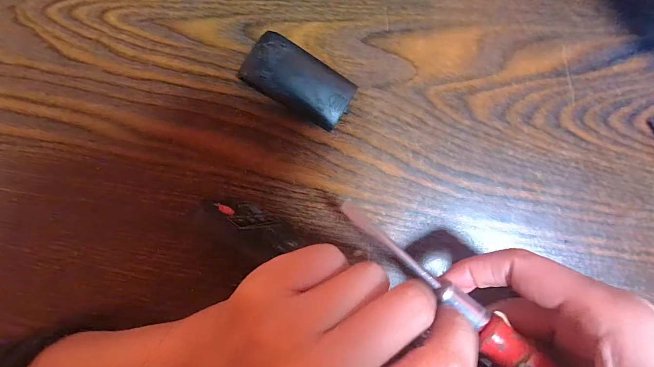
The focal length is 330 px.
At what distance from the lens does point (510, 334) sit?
0.436 ft

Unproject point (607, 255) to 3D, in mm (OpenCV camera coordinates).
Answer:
(158, 41, 189)

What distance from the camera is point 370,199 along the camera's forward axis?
0.660 ft

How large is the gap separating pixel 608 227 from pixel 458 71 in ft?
0.406

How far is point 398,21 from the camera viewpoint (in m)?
0.208

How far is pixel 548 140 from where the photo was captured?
19.7 centimetres

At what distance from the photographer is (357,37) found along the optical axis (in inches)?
8.22

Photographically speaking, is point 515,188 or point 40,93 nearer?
point 515,188

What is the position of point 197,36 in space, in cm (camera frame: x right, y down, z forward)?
(-8.3, -9.4, 21.3)

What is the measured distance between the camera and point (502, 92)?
0.201 meters

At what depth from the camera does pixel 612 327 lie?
0.108 m

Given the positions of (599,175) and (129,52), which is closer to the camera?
(599,175)

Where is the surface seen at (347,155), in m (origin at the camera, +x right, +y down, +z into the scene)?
(0.013, -0.017, 0.203)

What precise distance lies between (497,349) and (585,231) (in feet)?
0.349

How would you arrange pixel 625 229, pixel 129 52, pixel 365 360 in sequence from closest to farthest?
pixel 365 360 → pixel 625 229 → pixel 129 52

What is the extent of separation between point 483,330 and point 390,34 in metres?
0.170

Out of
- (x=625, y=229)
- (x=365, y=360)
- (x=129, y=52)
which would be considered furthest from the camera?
(x=129, y=52)

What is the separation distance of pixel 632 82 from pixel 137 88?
300 mm

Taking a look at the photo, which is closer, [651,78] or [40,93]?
[651,78]

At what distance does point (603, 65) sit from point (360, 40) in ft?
0.472

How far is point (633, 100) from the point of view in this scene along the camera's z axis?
0.195m

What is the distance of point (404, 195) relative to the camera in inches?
7.88

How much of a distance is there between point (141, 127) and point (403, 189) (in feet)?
0.549
